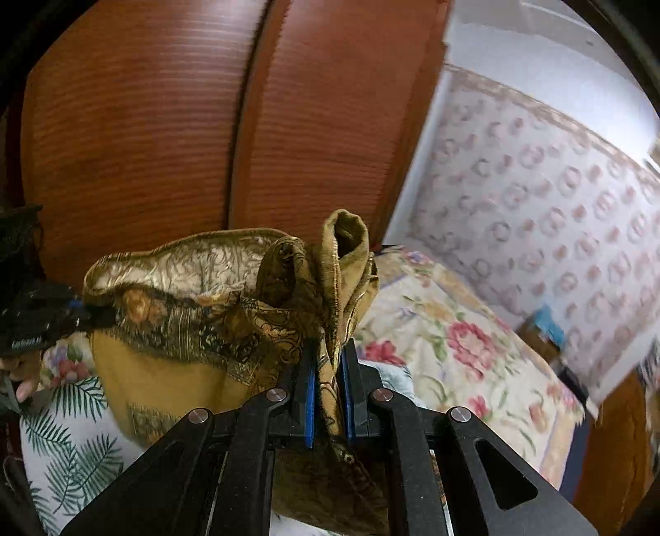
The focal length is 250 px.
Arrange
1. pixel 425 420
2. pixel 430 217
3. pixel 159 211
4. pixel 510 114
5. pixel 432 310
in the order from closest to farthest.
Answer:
pixel 425 420 → pixel 159 211 → pixel 432 310 → pixel 510 114 → pixel 430 217

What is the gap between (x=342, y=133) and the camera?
30.63 inches

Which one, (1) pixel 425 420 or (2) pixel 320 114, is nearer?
(1) pixel 425 420

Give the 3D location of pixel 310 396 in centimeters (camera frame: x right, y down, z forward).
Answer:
(-0.6, 3.9, 8.1)

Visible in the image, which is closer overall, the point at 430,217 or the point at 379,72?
the point at 379,72

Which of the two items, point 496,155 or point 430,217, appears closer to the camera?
point 496,155

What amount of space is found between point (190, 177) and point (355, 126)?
1.901 ft

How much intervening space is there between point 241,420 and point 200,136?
2.385 feet

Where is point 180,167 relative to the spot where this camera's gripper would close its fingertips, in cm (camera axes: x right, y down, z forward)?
(-41.1, -35.2, 44.2)

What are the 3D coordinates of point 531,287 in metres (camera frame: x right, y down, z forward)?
(1.392, 0.041, 1.339)

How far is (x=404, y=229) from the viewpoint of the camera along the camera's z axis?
2091 mm

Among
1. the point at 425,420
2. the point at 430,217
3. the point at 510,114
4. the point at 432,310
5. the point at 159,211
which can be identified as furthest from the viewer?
the point at 430,217

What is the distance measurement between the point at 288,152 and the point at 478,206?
1.468 meters

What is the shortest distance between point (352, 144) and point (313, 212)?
11.69 inches

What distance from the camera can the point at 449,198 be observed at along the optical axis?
171.5cm

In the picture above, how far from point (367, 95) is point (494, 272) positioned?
146.4 cm

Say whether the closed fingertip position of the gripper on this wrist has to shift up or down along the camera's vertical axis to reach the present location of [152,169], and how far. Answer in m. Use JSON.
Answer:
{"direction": "up", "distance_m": 0.338}

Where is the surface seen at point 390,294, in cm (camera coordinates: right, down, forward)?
(23.4, 5.0, 94.7)

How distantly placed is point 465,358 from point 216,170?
1015 millimetres

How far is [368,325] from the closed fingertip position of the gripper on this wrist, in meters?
0.677

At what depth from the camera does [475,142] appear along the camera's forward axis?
1419mm

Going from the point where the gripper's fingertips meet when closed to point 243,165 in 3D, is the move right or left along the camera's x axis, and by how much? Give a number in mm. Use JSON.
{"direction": "left", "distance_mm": 247}

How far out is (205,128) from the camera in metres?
0.544

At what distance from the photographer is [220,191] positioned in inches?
27.30

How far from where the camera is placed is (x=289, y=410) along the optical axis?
0.077m

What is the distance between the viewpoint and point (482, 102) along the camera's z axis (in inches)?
49.60

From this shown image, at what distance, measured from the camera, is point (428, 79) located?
78.9 centimetres
